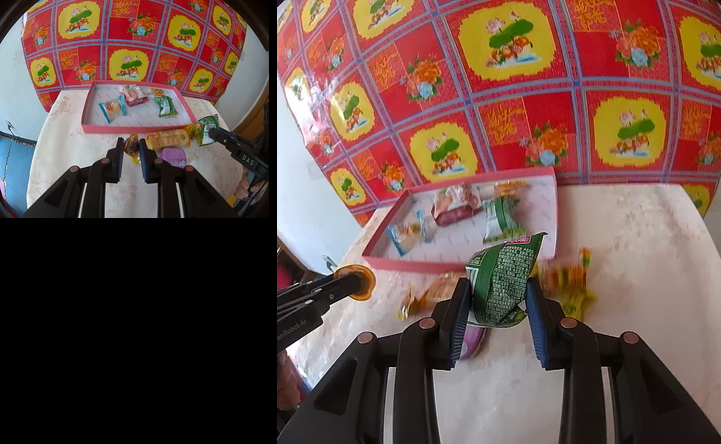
[request] How much more distant than the small orange jelly cup at column 132, row 146 is the purple tin at column 173, row 157? (in inches) Format: JSON
[reply] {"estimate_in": 2.7}
[request] I'd like the distance from the camera to the green pack at column 165, row 106. (in inches) Format: JSON
[reply] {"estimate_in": 10.1}
[request] Please tell me the depth of the point at column 180, row 94 as seen from the camera. (in inches) Format: JSON
[reply] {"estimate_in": 12.1}
[request] What depth does the camera see the long orange cracker pack at column 168, row 139 at? (in inches) Format: JSON
[reply] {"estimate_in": 7.7}
[request] What's the depth to the green bag at column 208, row 130? (in inches) Format: JSON
[reply] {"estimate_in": 5.7}
[request] Tell me how much more distant the point at column 127, row 99 is than the round cream table at column 67, row 142. (in inches) Format: JSON
[reply] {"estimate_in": 3.3}
[request] For this image, is the camera closer to the blue-edged candy pack at column 112, row 108 or not, when compared with the point at column 90, row 81? Format: JSON
[reply] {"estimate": true}
